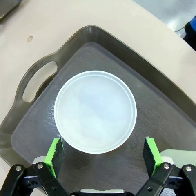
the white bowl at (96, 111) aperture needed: 0.114 metres.
